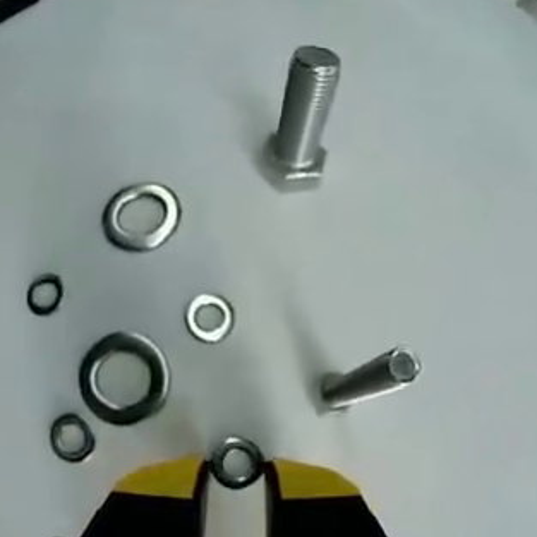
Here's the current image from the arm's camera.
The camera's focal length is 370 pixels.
Of the small bolt near <369, 378> and the nipped small washer near <239, 462>, the one with the larger depth is the nipped small washer.
The distance separating the small bolt near <369, 378> and the nipped small washer near <239, 462> is roughly 0.059m.
Going straight from the large bolt near <301, 115> to the low small washer near <71, 436> covers 0.152m.
The real width of the mid small washer near <210, 318> is roughly 0.018m.
